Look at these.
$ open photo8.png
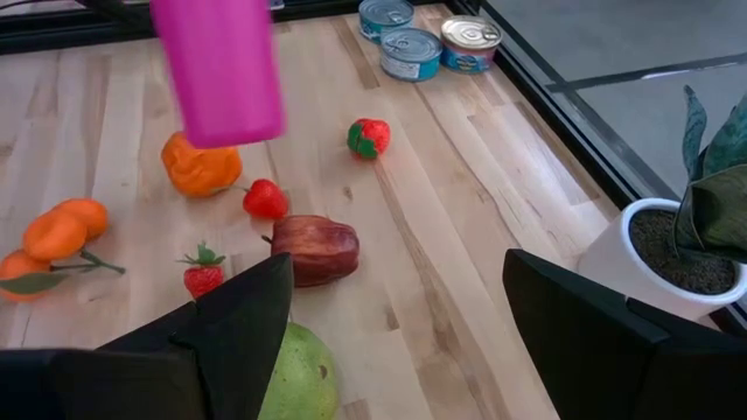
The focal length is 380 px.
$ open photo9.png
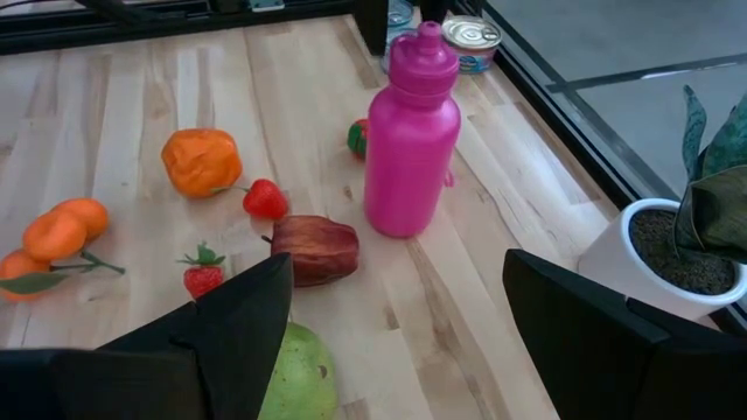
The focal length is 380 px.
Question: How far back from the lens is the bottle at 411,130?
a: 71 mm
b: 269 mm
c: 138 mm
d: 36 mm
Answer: b: 269 mm

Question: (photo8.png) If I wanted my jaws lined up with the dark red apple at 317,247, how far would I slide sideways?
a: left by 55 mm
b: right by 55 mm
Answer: a: left by 55 mm

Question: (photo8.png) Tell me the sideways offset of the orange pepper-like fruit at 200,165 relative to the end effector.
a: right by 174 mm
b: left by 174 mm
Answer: b: left by 174 mm

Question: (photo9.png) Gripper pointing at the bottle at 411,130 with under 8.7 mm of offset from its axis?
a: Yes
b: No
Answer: b: No

